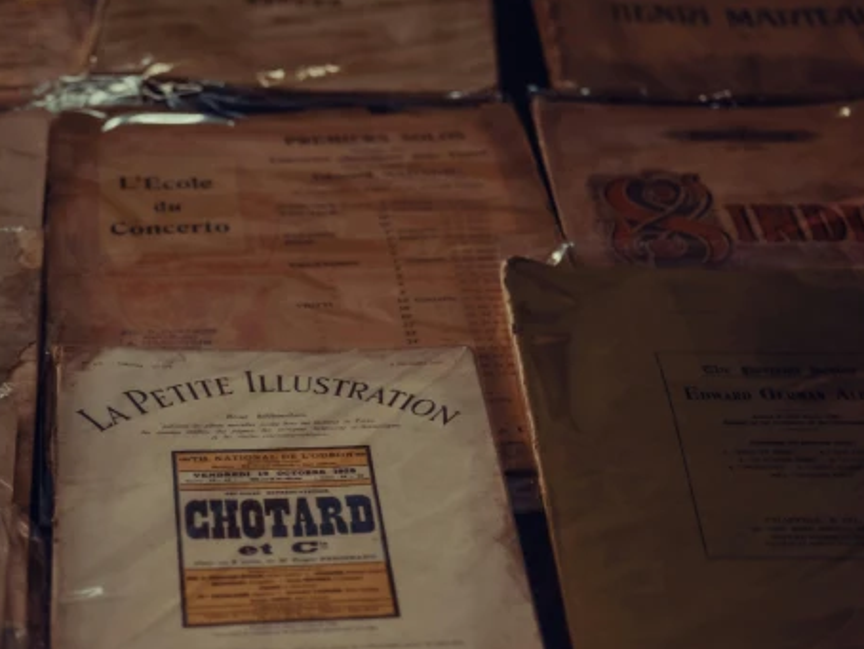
[INFO] foreground pick, the orange bordered label located at x=280, y=537 vs the clear plastic wrapper located at x=299, y=235: the orange bordered label
[INFO] viewer distance to the point at x=425, y=187: 78.8 cm
[INFO] camera-to-point at x=448, y=10 distance: 85.8 cm
[INFO] the point at x=705, y=6 depth value: 87.2 cm
[INFO] the point at x=316, y=370 depth: 68.8 cm
[INFO] real distance the clear plastic wrapper located at x=299, y=235 to the orange bordered label located at x=280, y=537: 19.9 cm
